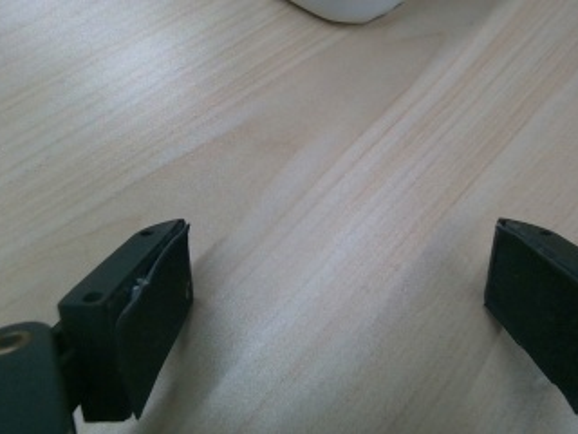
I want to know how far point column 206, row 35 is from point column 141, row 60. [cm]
2.7 cm
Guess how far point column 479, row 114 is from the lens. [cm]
13.5 cm
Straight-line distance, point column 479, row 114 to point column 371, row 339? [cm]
8.8 cm
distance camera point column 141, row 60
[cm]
15.1 cm
